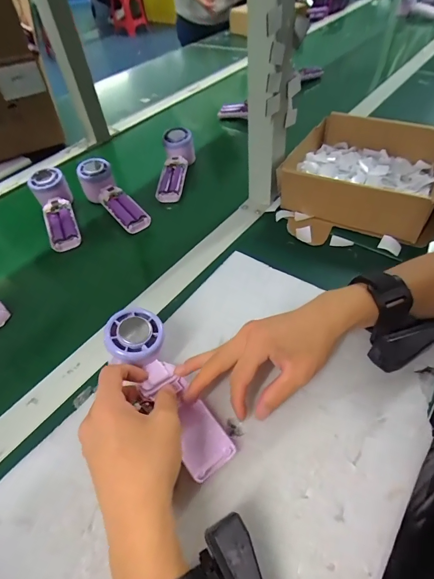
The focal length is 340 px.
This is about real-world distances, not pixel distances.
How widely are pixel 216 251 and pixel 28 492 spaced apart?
1.132ft

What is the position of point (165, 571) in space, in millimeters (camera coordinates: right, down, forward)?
(-31, 167, 203)

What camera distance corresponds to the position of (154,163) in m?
0.82

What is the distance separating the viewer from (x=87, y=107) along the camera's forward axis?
0.71 m

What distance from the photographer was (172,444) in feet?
0.82

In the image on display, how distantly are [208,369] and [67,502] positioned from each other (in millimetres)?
160

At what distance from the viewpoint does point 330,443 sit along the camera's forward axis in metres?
0.30

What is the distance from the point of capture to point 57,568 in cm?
25.7

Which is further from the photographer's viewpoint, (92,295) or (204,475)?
(92,295)

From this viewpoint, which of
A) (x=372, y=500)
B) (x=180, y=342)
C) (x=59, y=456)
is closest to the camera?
(x=372, y=500)

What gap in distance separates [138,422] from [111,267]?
0.37m

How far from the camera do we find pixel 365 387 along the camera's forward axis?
33.6 centimetres

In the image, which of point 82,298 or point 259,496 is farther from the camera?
point 82,298

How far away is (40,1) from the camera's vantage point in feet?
1.91

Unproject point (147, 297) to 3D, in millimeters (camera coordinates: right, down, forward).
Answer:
(-91, 10, 447)

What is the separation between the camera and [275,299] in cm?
41.2

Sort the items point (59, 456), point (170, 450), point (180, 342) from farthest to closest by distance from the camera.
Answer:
point (180, 342) > point (59, 456) > point (170, 450)

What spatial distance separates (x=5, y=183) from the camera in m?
0.66

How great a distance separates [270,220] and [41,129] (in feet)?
1.71

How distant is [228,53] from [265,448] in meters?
1.19

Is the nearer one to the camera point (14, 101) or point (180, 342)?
point (180, 342)

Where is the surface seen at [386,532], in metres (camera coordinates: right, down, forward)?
(0.128, 0.183, 0.258)
